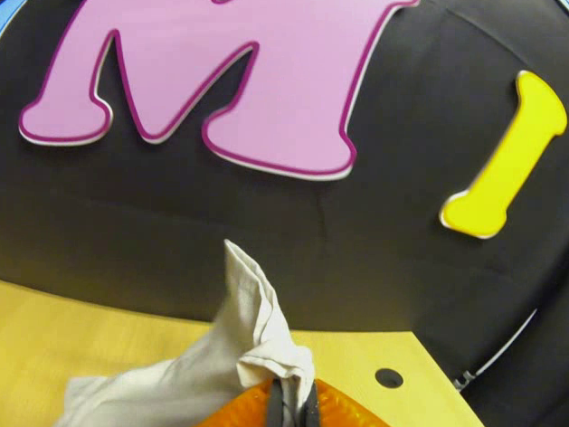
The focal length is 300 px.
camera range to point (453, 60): 23.3 centimeters
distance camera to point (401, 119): 26.6 centimeters
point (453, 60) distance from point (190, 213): 34.4 centimeters
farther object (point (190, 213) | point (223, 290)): point (223, 290)
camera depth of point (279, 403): 9.2 centimeters
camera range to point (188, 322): 44.1 centimeters
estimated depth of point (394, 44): 22.3 centimeters
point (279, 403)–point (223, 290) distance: 29.4 centimeters
